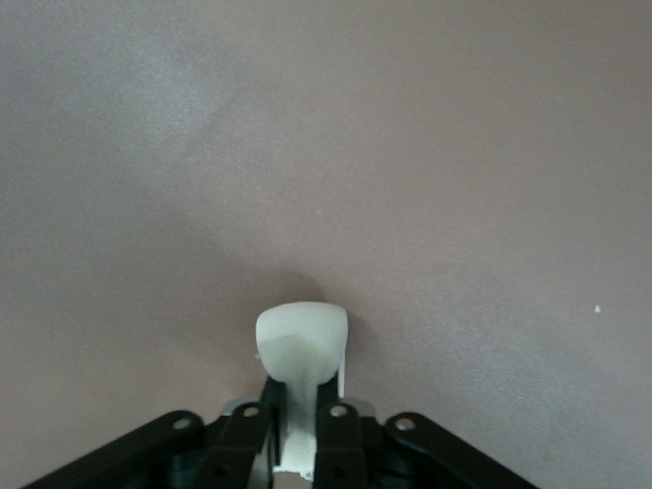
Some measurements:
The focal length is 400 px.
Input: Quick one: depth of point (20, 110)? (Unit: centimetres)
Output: 16.7 centimetres
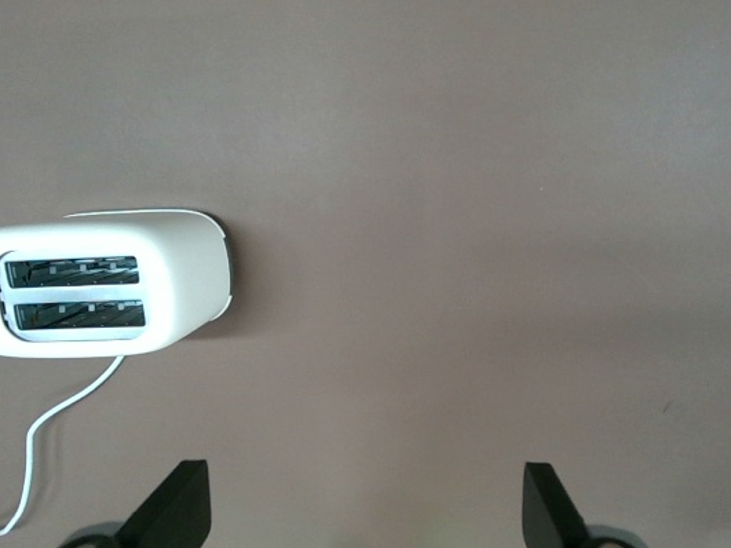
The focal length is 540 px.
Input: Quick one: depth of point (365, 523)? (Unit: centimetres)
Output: 70.4 centimetres
